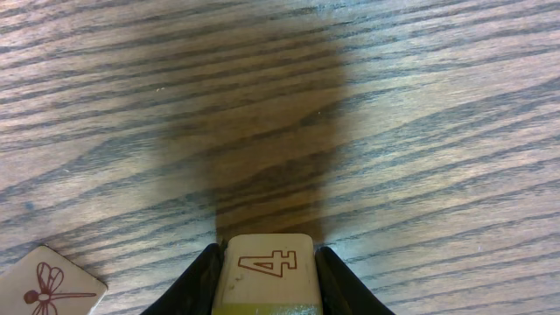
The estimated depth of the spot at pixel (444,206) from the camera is 9.6cm.
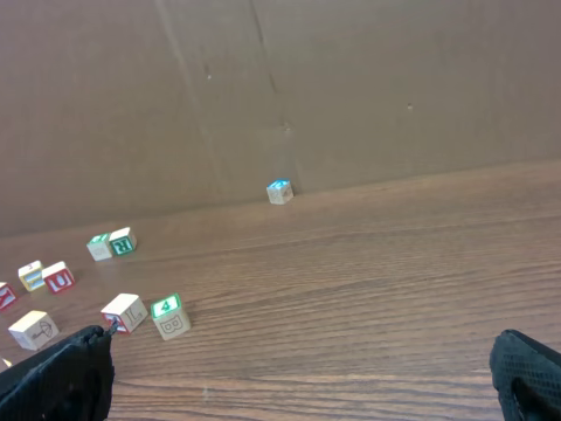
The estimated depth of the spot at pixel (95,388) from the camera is 9.1cm.
